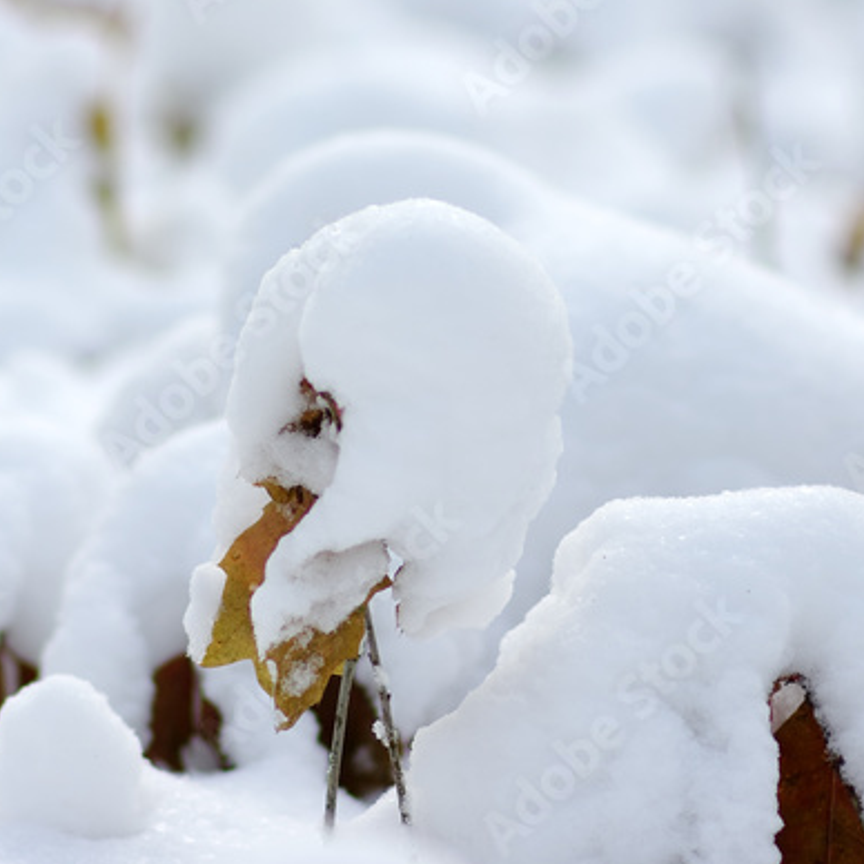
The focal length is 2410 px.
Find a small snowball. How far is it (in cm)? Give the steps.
Position in the image: (65, 762)
Edges: (1, 709), (143, 827)
Size in pixels = sqrt((143 - 1)^2 + (827 - 709)^2) = 185 px
True size: about 4.6 cm
Distance from the camera = focal length * true size / size in pixels = 2410 * 4.6 / 185 = 59.9 cm
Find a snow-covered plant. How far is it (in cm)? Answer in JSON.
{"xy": [744, 747], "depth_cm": 57.1}
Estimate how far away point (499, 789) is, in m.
0.571
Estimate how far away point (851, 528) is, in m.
0.592
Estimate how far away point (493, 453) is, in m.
0.533
